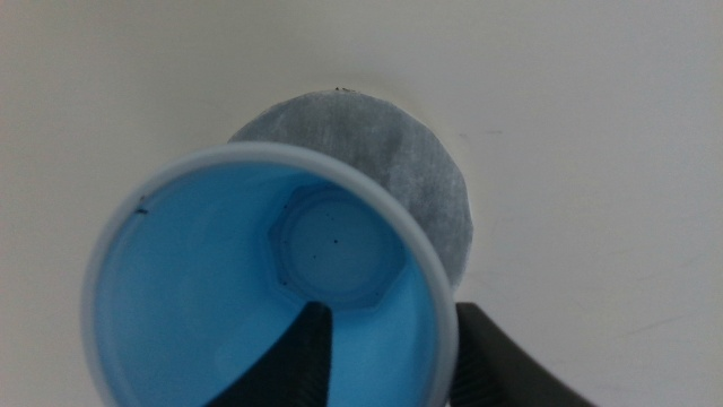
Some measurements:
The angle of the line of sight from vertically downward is 10°.
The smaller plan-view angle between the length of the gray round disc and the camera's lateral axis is 32°.
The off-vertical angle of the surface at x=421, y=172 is 88°.
